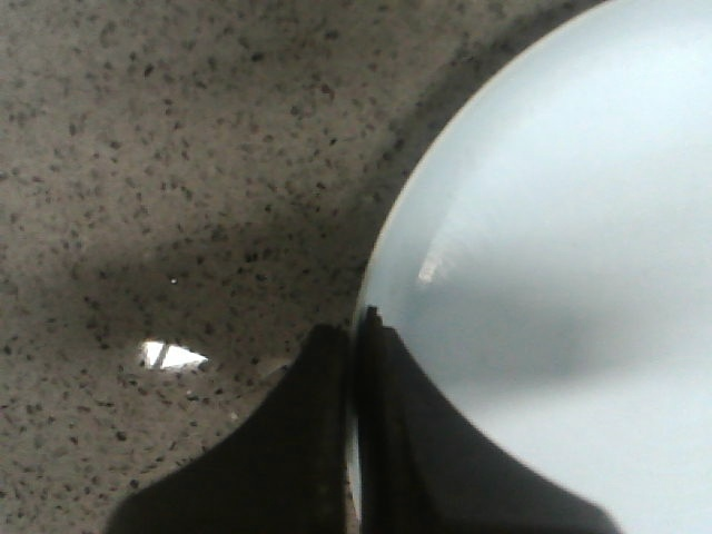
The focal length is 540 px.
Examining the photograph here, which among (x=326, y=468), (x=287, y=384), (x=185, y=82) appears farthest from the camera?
(x=185, y=82)

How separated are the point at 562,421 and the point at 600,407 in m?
0.01

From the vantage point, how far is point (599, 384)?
0.14 metres

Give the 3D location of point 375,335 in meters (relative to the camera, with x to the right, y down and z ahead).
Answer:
(0.004, 0.020, 0.115)

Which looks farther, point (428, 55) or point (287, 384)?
point (428, 55)

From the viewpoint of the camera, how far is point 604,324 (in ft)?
0.46

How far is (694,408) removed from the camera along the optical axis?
145 mm

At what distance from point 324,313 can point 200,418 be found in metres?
0.04

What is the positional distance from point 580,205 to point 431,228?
0.124 ft

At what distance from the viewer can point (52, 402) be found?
136 millimetres

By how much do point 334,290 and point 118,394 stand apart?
2.33 inches

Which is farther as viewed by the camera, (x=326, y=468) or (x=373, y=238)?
(x=373, y=238)

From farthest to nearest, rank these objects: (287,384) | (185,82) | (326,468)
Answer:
(185,82) → (287,384) → (326,468)

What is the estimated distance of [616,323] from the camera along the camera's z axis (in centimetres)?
14.2

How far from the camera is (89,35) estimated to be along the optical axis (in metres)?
0.13

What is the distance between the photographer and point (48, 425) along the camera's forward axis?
0.14 m

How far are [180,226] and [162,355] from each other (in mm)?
33

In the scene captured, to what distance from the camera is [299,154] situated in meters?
0.13

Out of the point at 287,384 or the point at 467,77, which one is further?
the point at 467,77

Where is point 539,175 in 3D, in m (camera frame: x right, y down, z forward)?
(0.045, -0.017, 0.136)

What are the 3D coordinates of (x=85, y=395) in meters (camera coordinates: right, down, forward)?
(-0.067, 0.038, 0.136)

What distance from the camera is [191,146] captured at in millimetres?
131

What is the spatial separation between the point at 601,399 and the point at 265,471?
0.11 meters
